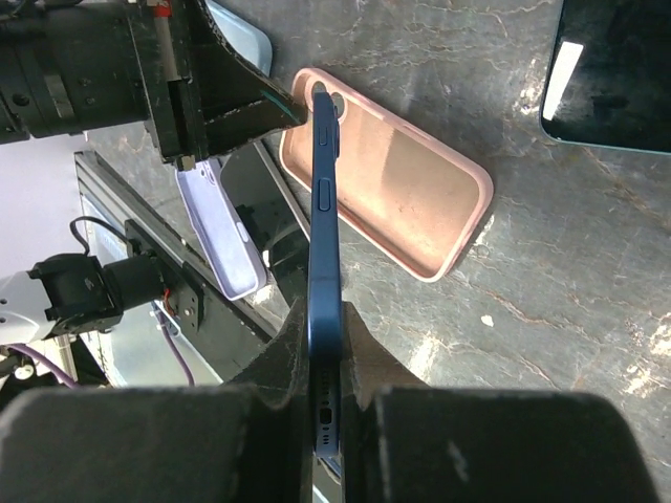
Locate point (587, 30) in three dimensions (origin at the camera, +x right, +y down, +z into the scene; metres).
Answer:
(0.100, -0.088, 0.160)

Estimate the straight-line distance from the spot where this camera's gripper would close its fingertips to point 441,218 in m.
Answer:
0.113

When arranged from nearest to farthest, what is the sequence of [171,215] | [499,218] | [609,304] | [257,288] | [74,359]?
1. [609,304]
2. [499,218]
3. [257,288]
4. [171,215]
5. [74,359]

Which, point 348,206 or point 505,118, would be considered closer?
point 505,118

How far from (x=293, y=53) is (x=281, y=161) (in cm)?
7.4

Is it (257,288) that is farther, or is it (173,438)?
(257,288)

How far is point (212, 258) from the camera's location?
0.423 meters

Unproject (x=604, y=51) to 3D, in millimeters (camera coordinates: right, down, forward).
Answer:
(106, -78, 158)

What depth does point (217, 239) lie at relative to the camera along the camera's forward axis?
1.359 feet

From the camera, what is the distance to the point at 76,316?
0.435m

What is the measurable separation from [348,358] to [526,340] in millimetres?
166

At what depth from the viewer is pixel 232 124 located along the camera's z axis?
0.799 ft

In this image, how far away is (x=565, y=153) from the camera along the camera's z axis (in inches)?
7.20

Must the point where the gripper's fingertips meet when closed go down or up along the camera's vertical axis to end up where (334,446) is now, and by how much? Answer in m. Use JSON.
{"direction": "down", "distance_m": 0.026}

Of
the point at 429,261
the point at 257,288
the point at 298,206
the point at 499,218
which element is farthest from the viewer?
the point at 257,288

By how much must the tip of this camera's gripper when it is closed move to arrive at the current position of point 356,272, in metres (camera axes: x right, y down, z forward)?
(0.019, -0.006, 0.148)

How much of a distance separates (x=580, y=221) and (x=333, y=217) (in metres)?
0.133

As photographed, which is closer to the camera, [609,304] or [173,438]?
[173,438]

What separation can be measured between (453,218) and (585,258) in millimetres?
68

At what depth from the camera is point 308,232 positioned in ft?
1.021

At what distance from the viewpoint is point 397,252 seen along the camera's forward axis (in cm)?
25.9

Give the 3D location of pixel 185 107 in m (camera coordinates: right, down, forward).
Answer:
(-0.076, -0.075, 0.210)

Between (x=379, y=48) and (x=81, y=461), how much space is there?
24.6cm

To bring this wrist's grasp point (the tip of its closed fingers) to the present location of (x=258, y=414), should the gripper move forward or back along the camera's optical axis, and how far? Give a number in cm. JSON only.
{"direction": "back", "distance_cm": 11.0}

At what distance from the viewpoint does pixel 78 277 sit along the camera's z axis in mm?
451

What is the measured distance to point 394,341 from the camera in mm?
290

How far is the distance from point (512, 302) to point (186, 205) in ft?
1.092
